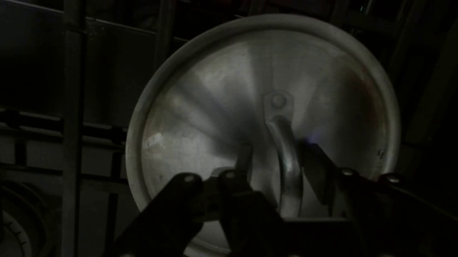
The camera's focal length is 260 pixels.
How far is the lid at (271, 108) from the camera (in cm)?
17.7
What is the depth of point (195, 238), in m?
0.213
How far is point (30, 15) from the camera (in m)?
0.170
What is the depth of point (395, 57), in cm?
18.9
